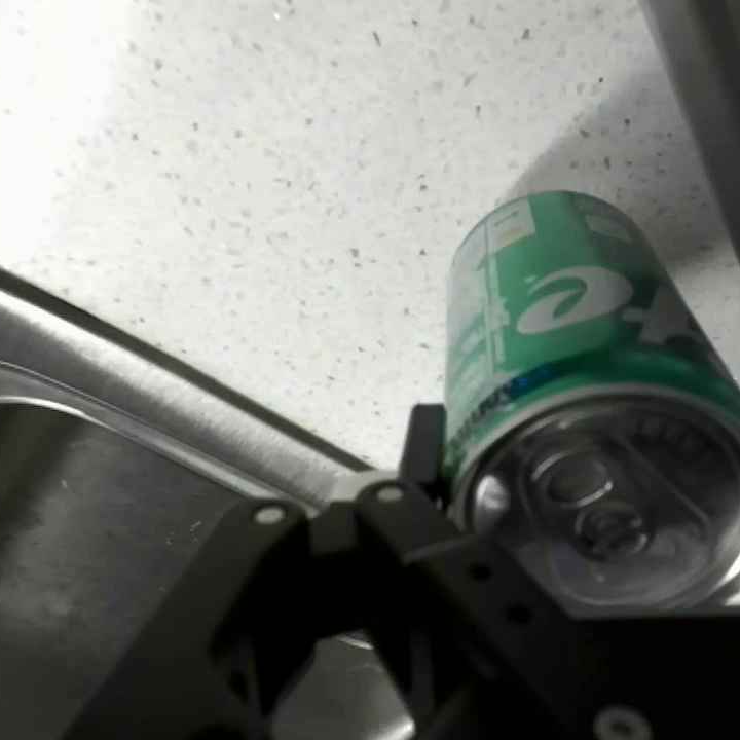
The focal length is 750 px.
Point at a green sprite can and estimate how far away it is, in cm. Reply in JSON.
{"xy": [608, 471], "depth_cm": 12.8}
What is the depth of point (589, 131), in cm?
21.2
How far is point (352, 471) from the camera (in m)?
0.295
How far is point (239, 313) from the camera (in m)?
0.253
